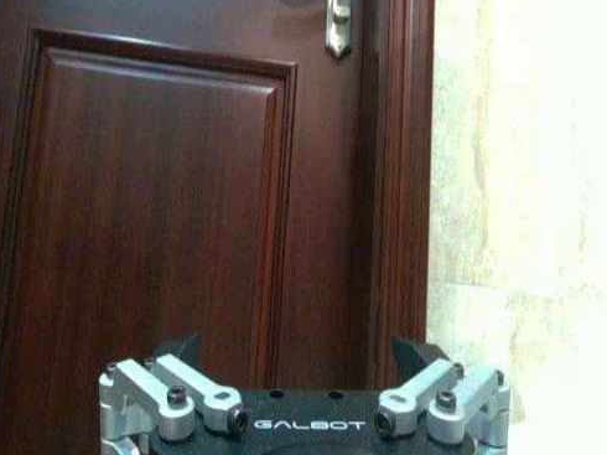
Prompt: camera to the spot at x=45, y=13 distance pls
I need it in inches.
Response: about 25.3in

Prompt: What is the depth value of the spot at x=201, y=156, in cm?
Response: about 66.9cm

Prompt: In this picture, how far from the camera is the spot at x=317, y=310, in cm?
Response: about 67.5cm

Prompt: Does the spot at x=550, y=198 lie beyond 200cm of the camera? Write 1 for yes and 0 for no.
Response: 0

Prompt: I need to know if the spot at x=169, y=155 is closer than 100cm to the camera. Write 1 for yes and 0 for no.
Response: 1

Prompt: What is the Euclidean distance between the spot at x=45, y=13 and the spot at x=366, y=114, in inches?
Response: about 21.8in

